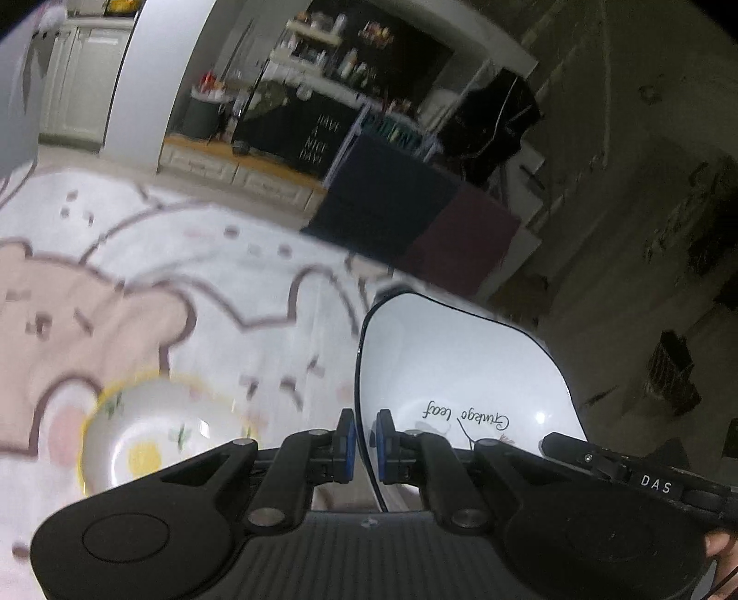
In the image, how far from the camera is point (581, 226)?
256.2 cm

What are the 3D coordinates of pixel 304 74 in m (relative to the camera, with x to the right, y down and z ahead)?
(-0.344, -1.431, 1.433)

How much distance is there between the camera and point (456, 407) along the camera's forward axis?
19.4cm

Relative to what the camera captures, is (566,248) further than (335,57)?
Yes

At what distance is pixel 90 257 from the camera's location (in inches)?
12.15

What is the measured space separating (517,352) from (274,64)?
1.99 metres

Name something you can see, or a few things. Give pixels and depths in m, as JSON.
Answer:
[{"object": "table", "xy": [220, 296], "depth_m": 0.384}, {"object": "round white bowl", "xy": [152, 439], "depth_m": 0.239}]

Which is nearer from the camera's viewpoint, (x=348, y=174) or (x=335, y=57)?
(x=348, y=174)

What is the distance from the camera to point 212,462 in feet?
0.27

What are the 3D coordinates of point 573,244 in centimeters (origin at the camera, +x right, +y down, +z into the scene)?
(190.4, -88.2, 271.3)

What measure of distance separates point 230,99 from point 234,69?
1.080ft

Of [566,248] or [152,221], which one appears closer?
[152,221]

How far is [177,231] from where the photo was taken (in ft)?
1.34

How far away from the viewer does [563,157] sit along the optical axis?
1.78 m

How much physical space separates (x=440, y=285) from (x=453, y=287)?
0.12 meters

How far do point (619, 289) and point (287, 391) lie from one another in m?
2.85

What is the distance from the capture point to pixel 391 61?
5.066ft

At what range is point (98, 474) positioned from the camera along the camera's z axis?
187mm
